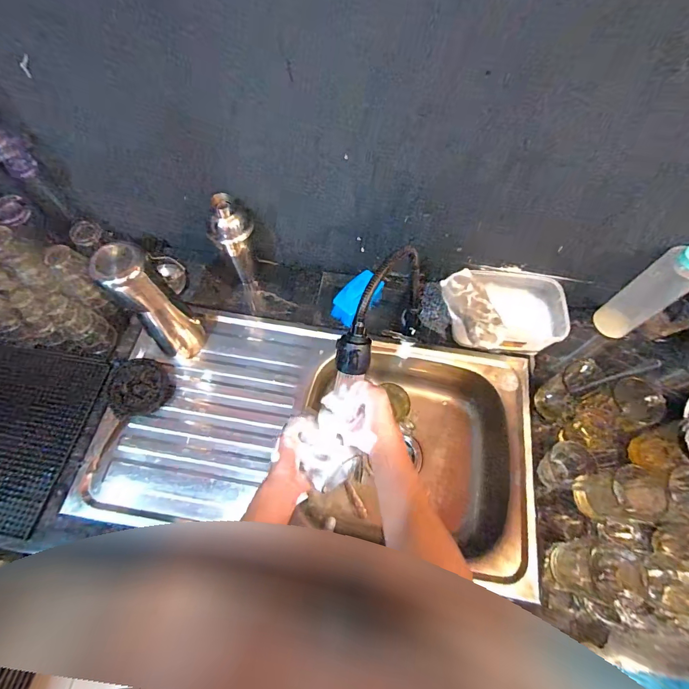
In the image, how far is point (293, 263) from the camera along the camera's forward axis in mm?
782

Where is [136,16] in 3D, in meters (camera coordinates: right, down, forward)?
(-0.323, -0.509, 0.591)

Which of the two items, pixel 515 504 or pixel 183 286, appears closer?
pixel 515 504

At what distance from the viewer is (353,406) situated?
0.529 meters

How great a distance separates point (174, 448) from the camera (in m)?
0.663

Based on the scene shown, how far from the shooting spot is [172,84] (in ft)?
2.159

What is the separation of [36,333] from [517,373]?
2.889ft

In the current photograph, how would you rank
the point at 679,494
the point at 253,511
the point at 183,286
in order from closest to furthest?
the point at 253,511 < the point at 679,494 < the point at 183,286

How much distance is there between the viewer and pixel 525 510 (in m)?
0.621

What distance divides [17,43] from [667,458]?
1.173 meters

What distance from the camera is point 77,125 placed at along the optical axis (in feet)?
2.162

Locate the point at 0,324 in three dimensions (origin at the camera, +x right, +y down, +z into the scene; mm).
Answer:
(-600, -35, 665)

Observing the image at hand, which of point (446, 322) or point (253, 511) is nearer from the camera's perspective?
point (253, 511)

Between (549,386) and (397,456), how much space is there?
354 mm

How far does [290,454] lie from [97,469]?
0.345 m

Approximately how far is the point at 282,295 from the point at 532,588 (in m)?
0.670

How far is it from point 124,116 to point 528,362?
863 millimetres

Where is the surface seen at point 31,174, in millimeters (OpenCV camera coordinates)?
(-545, -296, 664)

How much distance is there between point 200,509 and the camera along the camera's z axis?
0.639 m

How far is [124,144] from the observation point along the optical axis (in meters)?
0.697

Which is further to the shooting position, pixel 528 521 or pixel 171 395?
pixel 171 395

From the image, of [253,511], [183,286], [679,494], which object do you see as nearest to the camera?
[253,511]

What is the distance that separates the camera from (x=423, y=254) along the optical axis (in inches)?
28.84
